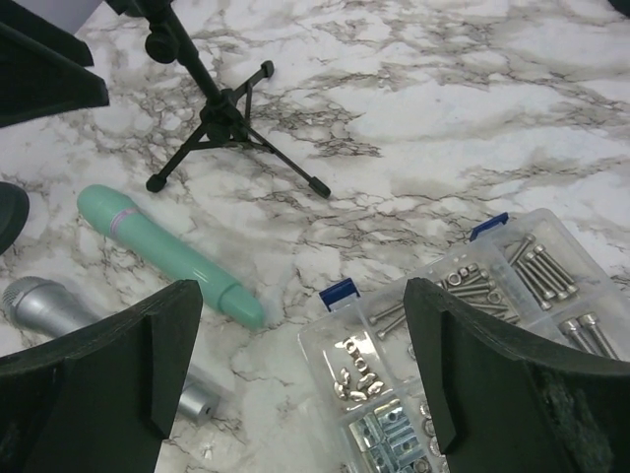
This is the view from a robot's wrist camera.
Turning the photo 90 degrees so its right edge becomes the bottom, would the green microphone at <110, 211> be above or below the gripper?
above

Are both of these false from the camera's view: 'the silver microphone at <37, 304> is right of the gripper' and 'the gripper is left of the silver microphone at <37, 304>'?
yes

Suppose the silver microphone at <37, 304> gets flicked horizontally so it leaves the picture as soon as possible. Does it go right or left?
left

